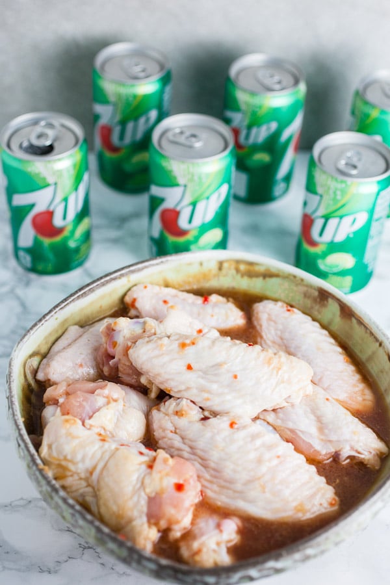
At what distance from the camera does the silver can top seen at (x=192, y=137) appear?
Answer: 69.5 centimeters.
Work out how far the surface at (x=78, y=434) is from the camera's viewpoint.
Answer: 55.1 centimeters.
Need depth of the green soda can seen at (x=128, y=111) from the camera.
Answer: 74.2 centimeters.
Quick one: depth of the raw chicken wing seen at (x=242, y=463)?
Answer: 55.3 centimeters.
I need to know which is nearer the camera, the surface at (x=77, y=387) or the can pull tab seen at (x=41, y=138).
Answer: The surface at (x=77, y=387).
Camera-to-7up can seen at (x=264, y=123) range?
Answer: 73.9 centimeters.
